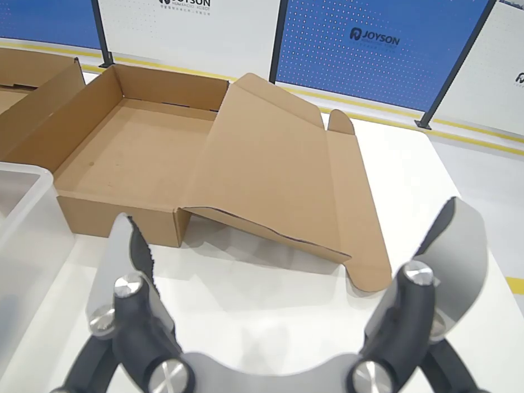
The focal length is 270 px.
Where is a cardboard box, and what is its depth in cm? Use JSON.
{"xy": [143, 144], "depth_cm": 42.8}
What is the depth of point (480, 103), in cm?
228.8
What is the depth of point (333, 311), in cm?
29.2
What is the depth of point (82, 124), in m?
0.405
